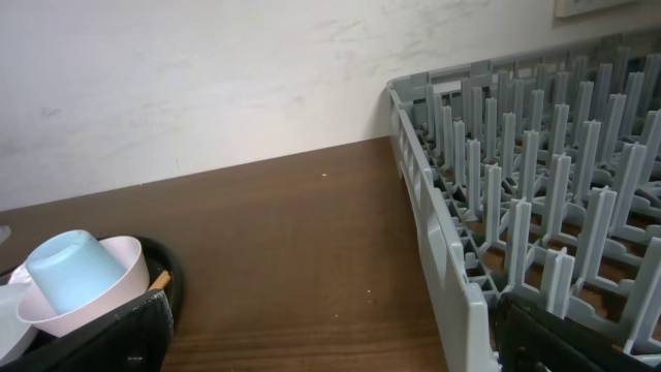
Would pulling the cup to the left bring it closer to the centre of the photo?
(a) no
(b) yes
-> (a)
Would a rule saying the gripper must be to the left of the cup, in the camera's view, be satisfied?
(a) yes
(b) no
-> (b)
